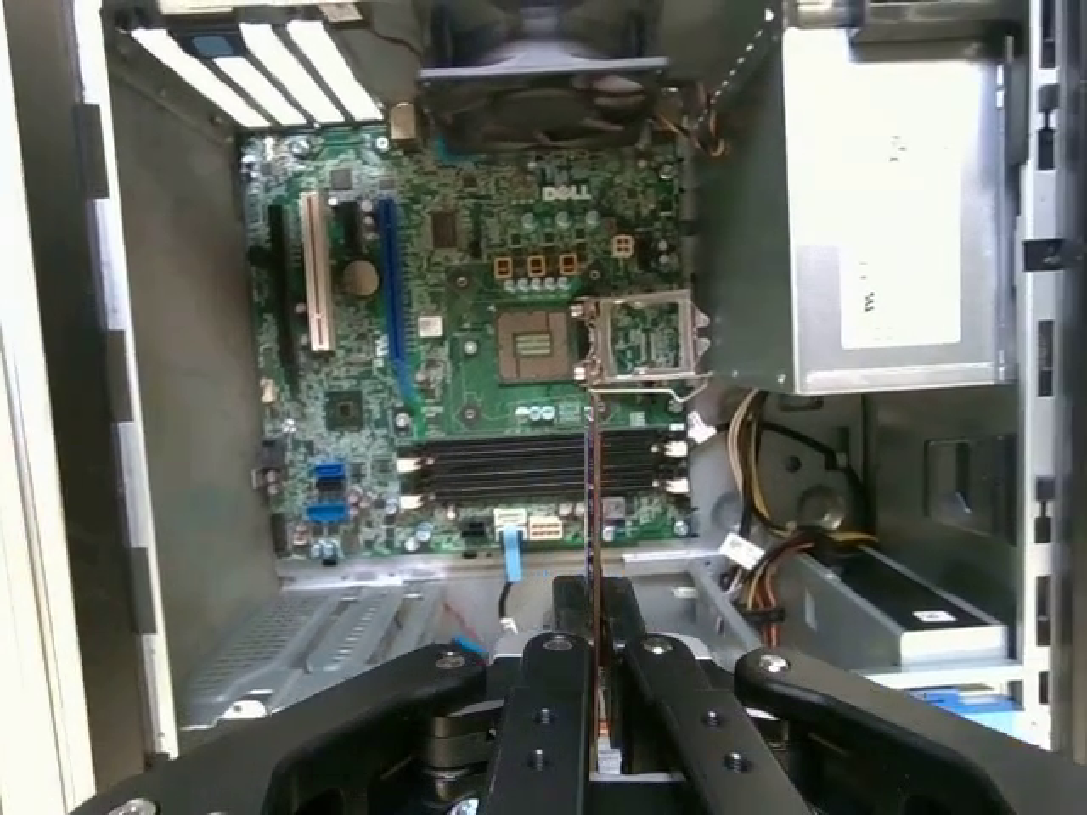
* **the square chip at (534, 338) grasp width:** 0.040 meters
